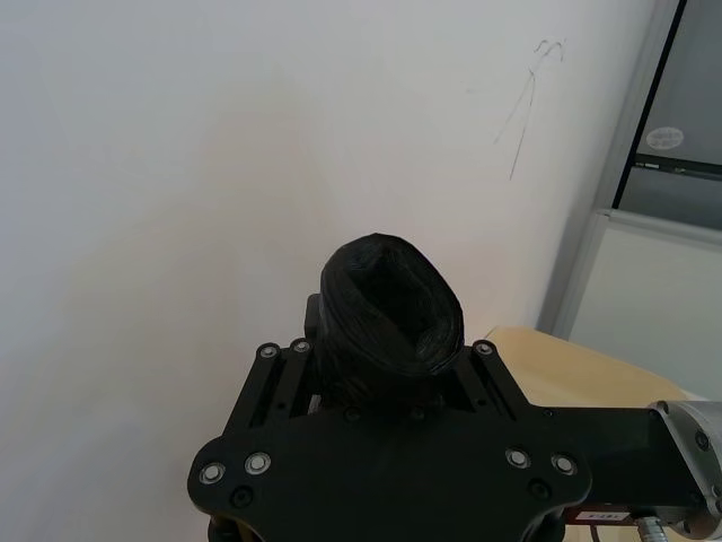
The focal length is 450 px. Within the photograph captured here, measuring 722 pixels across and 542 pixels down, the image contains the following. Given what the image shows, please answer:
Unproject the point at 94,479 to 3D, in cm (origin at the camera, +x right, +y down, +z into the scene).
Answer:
(-10.6, 8.3, 17.5)

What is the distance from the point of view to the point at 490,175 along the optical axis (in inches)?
17.63

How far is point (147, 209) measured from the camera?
6.21 inches

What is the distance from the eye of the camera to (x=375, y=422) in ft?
0.408

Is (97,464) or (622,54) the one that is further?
(622,54)

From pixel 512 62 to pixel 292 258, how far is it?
299 mm

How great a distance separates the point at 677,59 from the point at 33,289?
46.57 inches

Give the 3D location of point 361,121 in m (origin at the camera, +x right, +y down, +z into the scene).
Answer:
(0.001, -0.084, 0.248)

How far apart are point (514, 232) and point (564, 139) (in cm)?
17.4

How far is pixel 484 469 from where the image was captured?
11.5 centimetres

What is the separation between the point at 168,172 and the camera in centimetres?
16.1

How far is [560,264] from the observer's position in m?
0.938

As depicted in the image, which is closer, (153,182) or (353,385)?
(353,385)

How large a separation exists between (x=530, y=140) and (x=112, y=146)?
1.578 ft

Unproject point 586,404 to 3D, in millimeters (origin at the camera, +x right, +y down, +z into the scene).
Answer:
(317, 186, 618)

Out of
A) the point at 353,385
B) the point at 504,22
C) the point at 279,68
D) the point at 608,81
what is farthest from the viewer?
the point at 608,81

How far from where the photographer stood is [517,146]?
1.585ft

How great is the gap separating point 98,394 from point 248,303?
0.241 feet

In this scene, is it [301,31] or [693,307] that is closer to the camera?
[301,31]

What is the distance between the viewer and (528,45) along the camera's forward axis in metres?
0.417

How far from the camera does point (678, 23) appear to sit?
0.906 metres

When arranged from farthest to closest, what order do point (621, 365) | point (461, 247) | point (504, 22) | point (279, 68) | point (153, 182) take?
point (621, 365)
point (461, 247)
point (504, 22)
point (279, 68)
point (153, 182)

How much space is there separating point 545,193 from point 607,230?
0.966 feet
